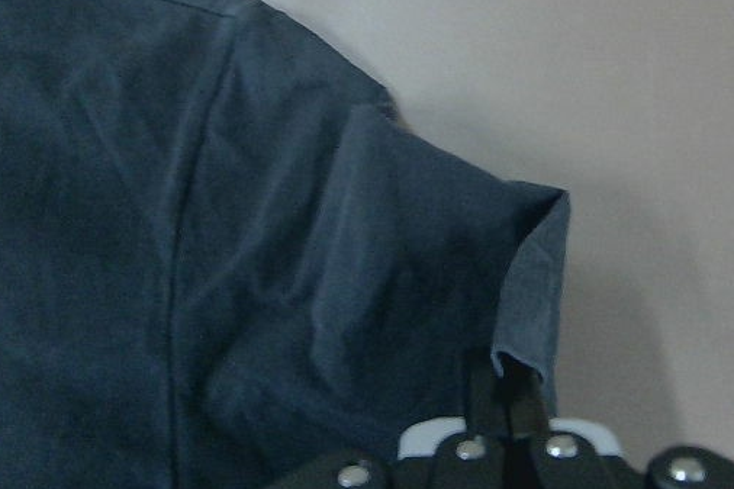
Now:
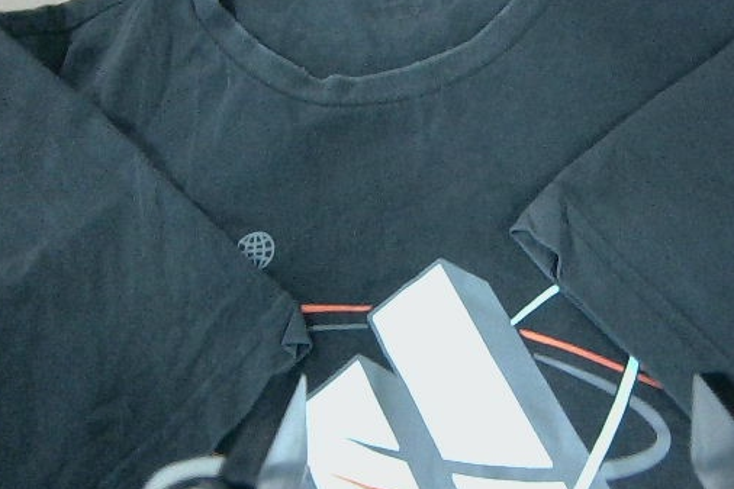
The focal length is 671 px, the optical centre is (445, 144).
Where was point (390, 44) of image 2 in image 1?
out of view
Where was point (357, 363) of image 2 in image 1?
out of view
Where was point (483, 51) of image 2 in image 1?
out of view
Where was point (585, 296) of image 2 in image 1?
out of view
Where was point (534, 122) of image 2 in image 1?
out of view
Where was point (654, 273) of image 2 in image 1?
out of view
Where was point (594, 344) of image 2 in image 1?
out of view
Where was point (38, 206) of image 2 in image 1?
out of view
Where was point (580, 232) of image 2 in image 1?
out of view
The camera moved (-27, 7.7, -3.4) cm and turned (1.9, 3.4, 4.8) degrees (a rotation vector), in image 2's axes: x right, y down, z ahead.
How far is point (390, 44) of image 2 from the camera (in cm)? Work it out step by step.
Match in image 1: out of view, so can't triangulate
Estimated depth ~ 33.3 cm
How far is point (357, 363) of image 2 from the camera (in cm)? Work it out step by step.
Match in image 1: out of view, so can't triangulate
Estimated depth ~ 27.7 cm
